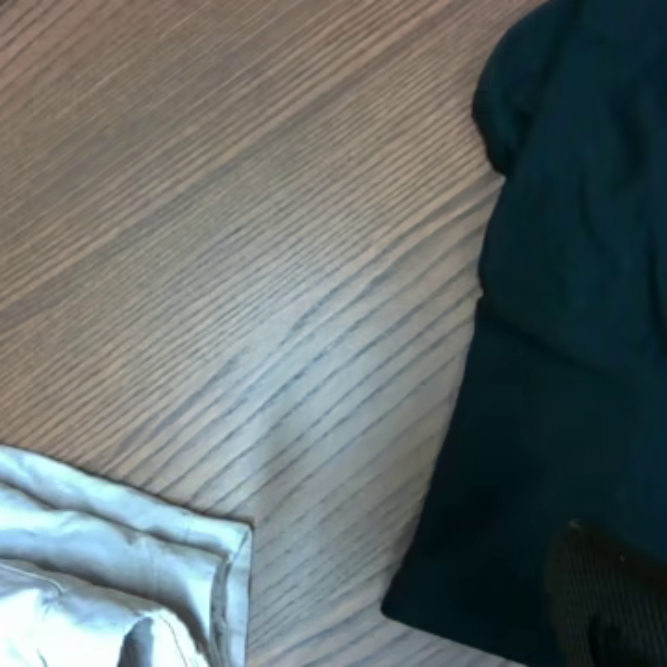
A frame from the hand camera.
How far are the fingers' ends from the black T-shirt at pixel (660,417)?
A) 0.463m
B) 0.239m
B) 0.239m
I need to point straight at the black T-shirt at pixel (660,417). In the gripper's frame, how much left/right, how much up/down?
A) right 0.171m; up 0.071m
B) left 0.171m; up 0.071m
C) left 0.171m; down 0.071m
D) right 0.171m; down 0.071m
D) right 0.171m; down 0.071m
